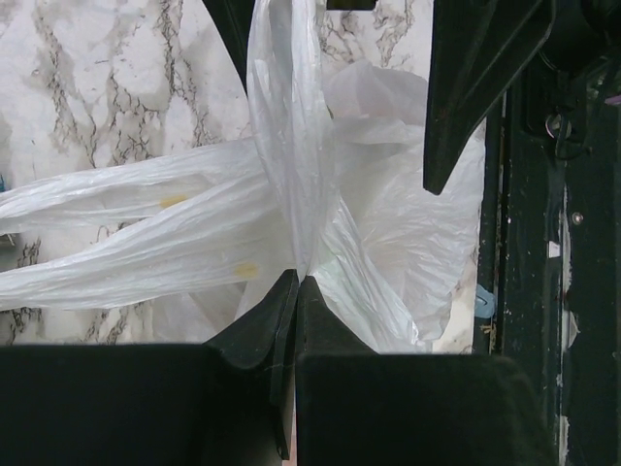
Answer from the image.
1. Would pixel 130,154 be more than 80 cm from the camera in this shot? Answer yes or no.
No
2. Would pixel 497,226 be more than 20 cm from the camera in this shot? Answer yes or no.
Yes
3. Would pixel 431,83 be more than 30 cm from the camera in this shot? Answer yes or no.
No
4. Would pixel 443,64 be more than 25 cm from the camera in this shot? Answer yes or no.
No
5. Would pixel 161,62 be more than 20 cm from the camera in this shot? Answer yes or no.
Yes
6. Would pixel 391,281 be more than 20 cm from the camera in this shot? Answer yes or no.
Yes
